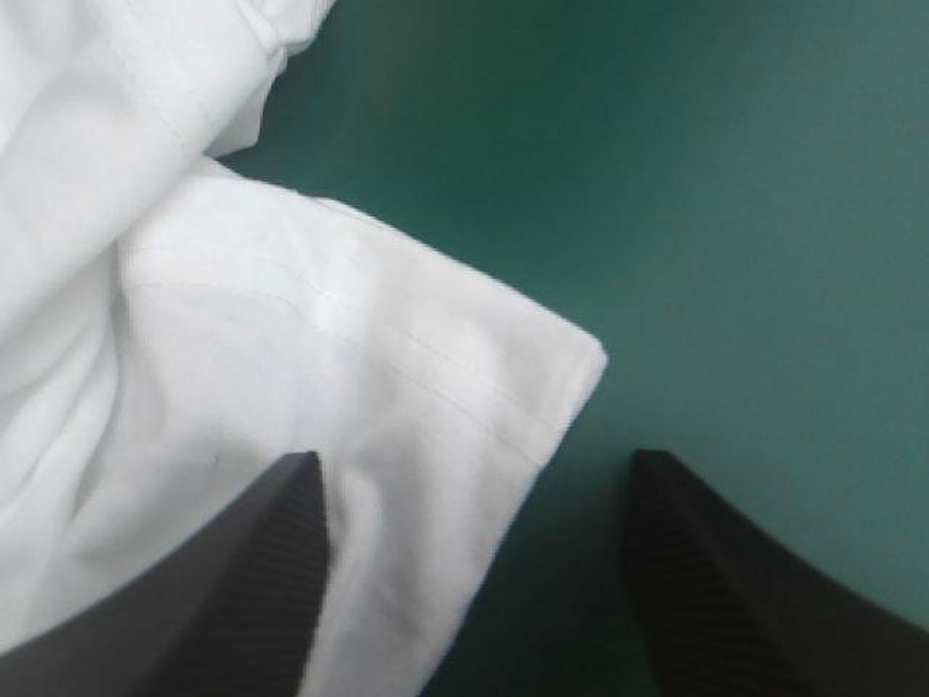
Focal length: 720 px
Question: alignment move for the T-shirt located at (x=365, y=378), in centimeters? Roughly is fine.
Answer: left: 2 cm / up: 2 cm

